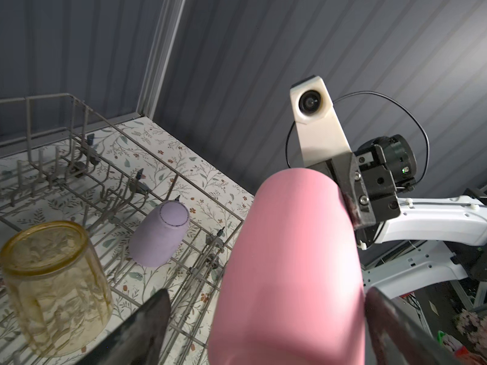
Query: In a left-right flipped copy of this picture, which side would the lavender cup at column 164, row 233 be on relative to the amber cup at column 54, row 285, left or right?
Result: Left
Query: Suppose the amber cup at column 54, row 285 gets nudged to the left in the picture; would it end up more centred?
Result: No
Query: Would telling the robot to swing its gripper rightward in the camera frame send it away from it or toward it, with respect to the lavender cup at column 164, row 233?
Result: Away from it
